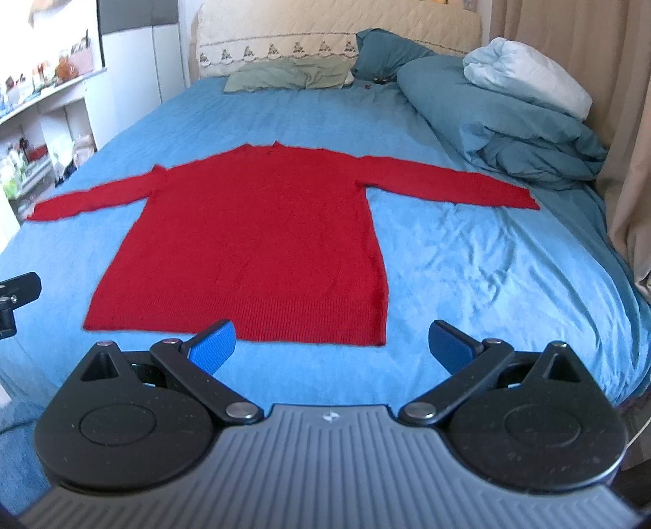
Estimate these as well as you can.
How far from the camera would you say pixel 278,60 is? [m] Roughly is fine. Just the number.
1.51
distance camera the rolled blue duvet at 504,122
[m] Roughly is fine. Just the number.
0.62
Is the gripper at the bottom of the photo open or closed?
The gripper is open.
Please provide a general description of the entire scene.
A red long-sleeved sweater is spread out on a bed covered with a blue sheet, with pillows and bunched bedding toward the far end. A beige curtain hangs on the right, and shelves holding assorted small items stand on the left. A black and grey gripper with blue pads is visible in the foreground.
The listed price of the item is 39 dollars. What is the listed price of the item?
The listed price of the item is 39 dollars.
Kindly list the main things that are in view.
Sweater, bed, sheet, pillows, bedding, curtain, shelves, gripper
